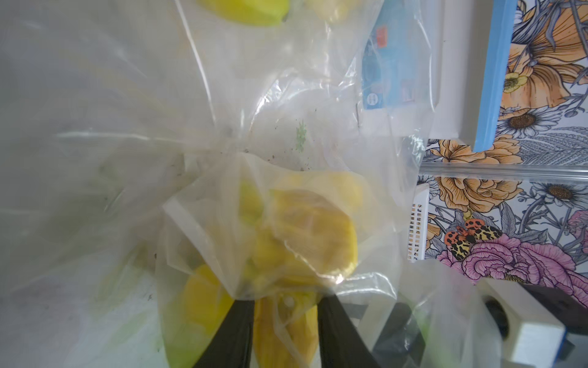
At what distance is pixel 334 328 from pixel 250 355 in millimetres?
37

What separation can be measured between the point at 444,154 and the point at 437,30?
2.237 feet

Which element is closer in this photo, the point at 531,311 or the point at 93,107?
the point at 93,107

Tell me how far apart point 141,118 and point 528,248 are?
97.8 centimetres

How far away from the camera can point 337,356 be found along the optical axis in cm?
6.1

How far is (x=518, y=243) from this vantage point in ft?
2.09

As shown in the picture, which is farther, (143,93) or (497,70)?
(497,70)

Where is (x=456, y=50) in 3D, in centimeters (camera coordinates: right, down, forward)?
(20.8, -14.7, 25.4)

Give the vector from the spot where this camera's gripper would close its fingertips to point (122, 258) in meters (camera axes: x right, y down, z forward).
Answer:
(-0.087, -0.011, 0.013)

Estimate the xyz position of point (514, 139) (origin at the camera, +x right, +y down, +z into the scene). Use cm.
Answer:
(70.0, -11.2, 63.5)

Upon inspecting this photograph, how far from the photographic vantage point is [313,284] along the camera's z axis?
0.273 feet

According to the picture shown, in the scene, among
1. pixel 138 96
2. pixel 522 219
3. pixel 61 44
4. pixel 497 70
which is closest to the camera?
pixel 61 44

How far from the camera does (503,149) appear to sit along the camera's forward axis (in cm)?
67.7

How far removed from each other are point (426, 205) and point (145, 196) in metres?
0.58

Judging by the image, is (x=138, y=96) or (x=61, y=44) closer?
(x=61, y=44)

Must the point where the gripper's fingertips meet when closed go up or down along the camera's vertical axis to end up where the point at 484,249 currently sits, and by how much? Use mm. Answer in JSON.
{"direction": "down", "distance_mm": 166}

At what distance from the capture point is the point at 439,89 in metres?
0.28

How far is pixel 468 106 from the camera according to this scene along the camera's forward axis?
0.27 m

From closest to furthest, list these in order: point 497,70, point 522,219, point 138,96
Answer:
1. point 138,96
2. point 497,70
3. point 522,219

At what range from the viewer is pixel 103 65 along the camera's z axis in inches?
3.72

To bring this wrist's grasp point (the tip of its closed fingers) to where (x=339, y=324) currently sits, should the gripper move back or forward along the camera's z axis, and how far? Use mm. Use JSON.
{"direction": "back", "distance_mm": 27}

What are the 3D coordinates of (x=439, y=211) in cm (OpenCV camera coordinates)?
(57.8, 11.7, 78.4)

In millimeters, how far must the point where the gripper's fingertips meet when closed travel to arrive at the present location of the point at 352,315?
119

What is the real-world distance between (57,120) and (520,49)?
762mm

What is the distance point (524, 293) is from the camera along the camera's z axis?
0.13 m

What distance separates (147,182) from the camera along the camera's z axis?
4.50 inches

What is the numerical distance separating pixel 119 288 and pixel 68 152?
0.222 feet
